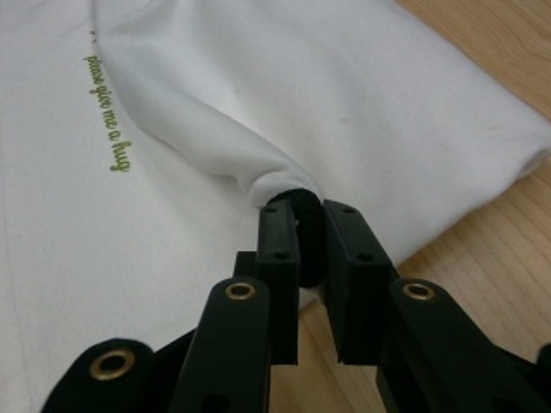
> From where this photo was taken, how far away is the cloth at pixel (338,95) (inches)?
6.4 inches
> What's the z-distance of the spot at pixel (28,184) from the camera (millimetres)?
166 millimetres
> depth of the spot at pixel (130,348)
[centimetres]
5.7 centimetres
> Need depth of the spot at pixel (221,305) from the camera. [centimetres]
6.5 centimetres
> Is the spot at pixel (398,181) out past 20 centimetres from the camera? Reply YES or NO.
NO
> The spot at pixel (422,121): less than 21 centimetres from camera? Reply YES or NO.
YES
